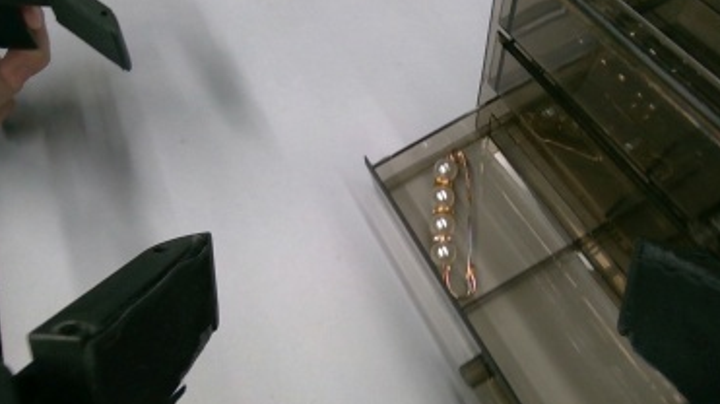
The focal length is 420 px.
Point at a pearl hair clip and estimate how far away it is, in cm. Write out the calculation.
Position in the image: (453, 166)
Edges: (432, 226), (472, 223)
Apparent size = sqrt((472 - 432)**2 + (226 - 223)**2) = 40 px
Real size ~ 2.0 cm
Depth = focal length * real size / apparent size = 420 * 2.0 / 40 = 21.0 cm
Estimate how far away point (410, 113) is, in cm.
23.8
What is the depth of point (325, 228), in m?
0.217
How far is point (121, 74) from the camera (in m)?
0.282
